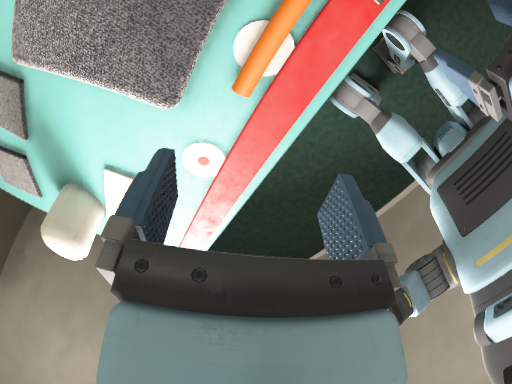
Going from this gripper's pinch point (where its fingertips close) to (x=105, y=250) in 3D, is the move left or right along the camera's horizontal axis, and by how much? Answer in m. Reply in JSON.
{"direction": "left", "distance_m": 0.053}

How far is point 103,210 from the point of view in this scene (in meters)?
0.677

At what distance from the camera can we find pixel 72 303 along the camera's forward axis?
1472 mm

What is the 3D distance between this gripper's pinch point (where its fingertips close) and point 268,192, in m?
1.654

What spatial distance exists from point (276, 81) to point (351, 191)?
336 millimetres

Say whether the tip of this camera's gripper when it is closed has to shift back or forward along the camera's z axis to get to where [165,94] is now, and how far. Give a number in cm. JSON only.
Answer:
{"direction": "forward", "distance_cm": 21.1}

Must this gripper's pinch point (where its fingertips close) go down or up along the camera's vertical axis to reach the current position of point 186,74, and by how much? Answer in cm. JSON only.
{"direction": "up", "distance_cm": 19.8}

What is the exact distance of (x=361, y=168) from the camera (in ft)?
5.209

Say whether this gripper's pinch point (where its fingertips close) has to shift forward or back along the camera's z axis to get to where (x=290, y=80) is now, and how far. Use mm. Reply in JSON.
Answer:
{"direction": "forward", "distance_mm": 244}

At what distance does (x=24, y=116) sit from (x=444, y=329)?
256.0 cm

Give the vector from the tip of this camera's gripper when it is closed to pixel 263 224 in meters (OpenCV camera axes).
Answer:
(0.073, 0.320, 1.991)

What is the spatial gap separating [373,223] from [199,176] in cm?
52.4

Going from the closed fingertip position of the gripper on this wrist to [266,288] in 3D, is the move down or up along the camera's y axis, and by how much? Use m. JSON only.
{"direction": "down", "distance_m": 0.032}

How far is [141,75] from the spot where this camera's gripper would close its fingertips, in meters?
0.332

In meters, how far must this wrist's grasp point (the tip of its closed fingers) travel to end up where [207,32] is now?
0.302

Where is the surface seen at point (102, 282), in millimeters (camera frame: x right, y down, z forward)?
(-1623, 957, 1799)

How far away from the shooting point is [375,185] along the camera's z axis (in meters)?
1.730

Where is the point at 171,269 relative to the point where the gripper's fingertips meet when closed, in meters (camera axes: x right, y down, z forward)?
(-0.024, 0.027, -0.073)

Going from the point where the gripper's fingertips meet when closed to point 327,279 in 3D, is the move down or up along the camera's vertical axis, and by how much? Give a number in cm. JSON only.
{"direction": "down", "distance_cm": 3.3}

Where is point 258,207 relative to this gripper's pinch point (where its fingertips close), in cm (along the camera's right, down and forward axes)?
(2.2, 14.0, 179.4)
